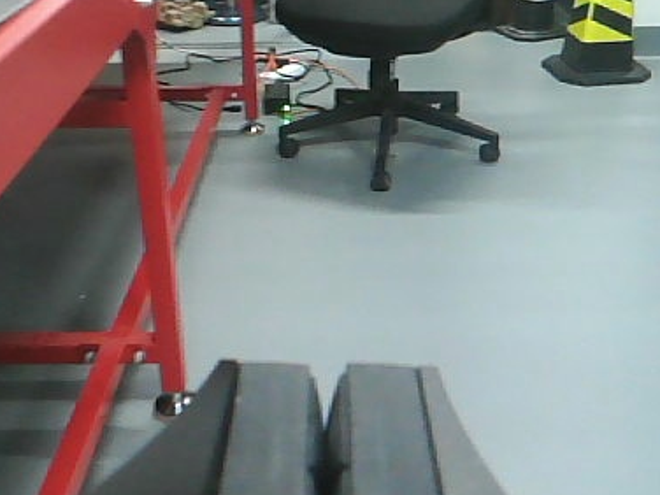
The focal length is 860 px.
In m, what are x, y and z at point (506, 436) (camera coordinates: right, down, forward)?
(0.291, 0.312, 1.449)

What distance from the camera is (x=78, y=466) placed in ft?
3.967

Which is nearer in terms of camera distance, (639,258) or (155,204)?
(155,204)

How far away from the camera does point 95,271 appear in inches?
76.27

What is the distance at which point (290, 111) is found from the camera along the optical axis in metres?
2.851

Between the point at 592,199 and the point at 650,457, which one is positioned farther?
the point at 592,199

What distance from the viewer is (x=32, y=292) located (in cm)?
186.1

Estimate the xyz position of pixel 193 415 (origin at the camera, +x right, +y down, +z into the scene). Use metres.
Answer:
(-0.017, 0.021, 0.110)

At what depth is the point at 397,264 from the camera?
1966 mm

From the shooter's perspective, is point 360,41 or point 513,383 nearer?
point 513,383

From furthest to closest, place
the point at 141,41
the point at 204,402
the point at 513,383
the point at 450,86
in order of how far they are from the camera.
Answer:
the point at 450,86 → the point at 513,383 → the point at 141,41 → the point at 204,402

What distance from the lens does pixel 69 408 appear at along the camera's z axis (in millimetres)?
1510

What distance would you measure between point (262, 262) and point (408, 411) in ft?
6.130

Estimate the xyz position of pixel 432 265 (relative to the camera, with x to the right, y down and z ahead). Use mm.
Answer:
(231, 41, 1957)

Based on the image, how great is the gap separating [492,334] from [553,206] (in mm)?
636

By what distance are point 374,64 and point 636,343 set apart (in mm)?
1110

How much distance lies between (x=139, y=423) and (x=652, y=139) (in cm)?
182.7

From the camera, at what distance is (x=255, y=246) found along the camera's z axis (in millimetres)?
2043

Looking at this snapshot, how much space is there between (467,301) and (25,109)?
1247mm

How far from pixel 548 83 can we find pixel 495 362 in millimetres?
1743

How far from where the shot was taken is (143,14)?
1.165m

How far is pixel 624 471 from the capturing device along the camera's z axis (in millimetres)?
1377

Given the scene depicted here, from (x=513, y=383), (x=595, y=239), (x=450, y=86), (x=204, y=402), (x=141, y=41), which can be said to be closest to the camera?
(x=204, y=402)
